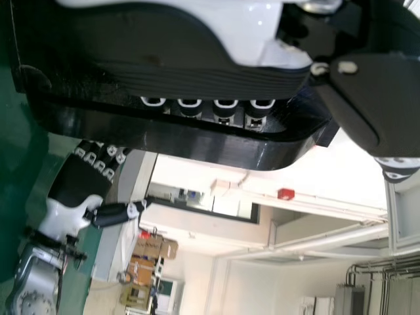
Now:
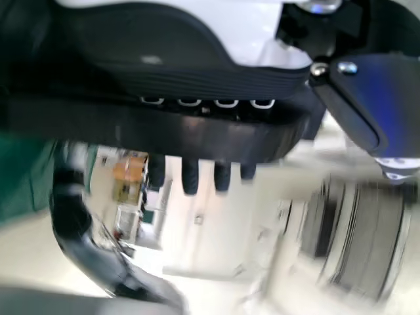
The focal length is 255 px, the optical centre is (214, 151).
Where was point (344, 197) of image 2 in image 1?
[372, 285]
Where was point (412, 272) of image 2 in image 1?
out of view
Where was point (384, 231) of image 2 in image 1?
out of view
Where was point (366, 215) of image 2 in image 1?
[399, 299]
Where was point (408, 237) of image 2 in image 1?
out of view
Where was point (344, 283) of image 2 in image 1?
out of view
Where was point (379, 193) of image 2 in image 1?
[410, 274]
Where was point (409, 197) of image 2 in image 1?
out of view
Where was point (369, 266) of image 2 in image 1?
out of view
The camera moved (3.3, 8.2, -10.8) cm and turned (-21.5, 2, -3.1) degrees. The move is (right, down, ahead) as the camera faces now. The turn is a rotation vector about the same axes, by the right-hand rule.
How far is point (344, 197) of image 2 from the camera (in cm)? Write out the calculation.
Same point in image 1: (372, 285)
Lens distortion: too large to triangulate
Estimated depth: about 289.3 cm
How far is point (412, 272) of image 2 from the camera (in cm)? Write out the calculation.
Same point in image 1: out of view, so can't triangulate
Estimated depth: about 171.0 cm
